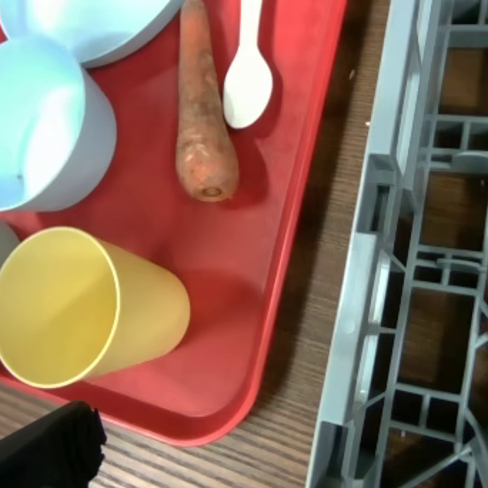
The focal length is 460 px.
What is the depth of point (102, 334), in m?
0.28
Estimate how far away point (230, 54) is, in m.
0.31
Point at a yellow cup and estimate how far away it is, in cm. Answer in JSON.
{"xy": [89, 307], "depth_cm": 27.3}
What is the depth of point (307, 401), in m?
0.26
